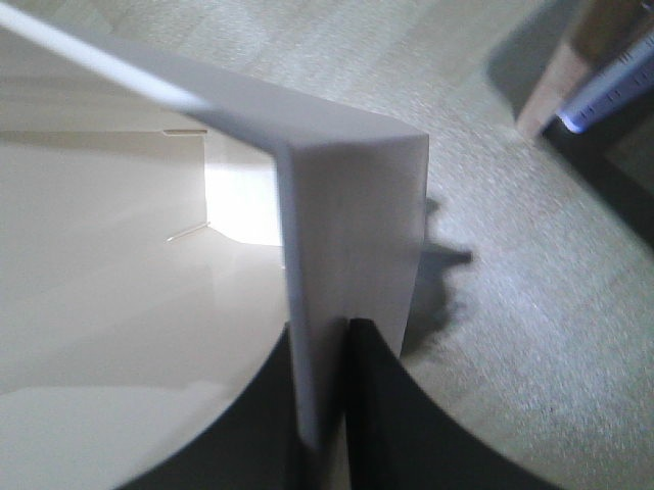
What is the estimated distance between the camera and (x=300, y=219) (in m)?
0.084

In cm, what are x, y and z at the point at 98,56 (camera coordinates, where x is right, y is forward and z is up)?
(-4.6, 10.1, 3.4)

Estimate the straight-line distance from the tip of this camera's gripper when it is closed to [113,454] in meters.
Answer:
0.193

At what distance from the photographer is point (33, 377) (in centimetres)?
29.4

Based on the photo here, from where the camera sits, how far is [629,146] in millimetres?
749

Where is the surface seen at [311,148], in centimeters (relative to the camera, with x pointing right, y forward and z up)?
(-0.3, 9.0, 1.4)

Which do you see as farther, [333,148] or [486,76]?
[486,76]

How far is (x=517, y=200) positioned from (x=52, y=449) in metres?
0.698

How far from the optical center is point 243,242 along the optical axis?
1.900ft

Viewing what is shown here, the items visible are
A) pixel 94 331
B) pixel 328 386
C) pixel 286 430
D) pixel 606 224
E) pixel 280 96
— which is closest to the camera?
pixel 286 430

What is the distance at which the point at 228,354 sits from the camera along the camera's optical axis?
0.344m

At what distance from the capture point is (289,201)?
82mm

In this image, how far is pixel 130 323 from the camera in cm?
36.6

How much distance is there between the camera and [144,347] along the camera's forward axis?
342 mm

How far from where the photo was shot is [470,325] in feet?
2.588

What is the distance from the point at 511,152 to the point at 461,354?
12.77 inches

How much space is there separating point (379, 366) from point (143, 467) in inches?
8.62

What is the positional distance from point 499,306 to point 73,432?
2.118 feet

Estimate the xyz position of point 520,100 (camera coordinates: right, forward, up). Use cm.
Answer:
(29.5, 79.2, 19.9)

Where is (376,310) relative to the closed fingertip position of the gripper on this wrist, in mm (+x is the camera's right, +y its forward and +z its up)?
(15, 49, 2)

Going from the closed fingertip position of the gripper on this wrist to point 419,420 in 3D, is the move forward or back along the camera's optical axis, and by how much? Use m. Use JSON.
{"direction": "back", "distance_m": 0.045}

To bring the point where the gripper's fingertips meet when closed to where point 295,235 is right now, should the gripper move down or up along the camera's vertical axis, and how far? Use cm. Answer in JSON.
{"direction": "up", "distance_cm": 2.9}

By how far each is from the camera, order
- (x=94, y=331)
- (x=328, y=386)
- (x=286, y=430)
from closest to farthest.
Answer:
(x=286, y=430) < (x=328, y=386) < (x=94, y=331)

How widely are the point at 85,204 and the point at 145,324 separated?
12.2 centimetres

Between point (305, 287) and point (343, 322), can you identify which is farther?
point (343, 322)

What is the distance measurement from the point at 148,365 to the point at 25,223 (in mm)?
140

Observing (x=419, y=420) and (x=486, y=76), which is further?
(x=486, y=76)
